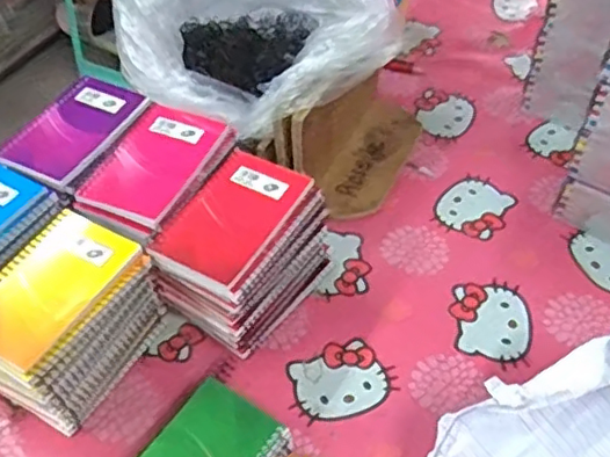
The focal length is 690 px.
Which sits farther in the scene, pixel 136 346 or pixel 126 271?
pixel 136 346

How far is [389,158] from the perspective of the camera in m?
0.77

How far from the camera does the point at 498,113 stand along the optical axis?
824 mm

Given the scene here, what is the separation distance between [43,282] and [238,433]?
198 mm

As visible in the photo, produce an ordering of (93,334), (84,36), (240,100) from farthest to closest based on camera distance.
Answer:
(84,36) > (240,100) > (93,334)

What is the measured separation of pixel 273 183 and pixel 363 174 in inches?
7.07

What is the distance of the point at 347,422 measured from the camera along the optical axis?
58.4 centimetres

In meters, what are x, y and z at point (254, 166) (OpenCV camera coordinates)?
(-0.045, -0.056, 0.621)

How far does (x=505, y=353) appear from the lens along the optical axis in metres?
0.62

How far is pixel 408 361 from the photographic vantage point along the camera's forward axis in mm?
617

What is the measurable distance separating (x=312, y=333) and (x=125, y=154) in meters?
0.24

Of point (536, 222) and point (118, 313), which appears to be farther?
point (536, 222)

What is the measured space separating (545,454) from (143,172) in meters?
0.41

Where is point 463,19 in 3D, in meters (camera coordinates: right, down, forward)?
(0.215, -0.284, 0.937)

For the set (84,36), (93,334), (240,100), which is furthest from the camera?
(84,36)

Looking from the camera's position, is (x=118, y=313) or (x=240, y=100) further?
(x=240, y=100)

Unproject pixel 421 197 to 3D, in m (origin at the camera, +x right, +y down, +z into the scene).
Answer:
(0.125, -0.033, 0.742)

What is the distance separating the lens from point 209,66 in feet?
2.45

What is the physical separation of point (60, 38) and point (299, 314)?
1.73 metres

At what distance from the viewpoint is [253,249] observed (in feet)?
1.83

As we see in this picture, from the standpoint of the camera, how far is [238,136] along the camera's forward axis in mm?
658

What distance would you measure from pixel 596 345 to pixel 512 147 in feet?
1.09

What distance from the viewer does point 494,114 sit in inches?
32.41
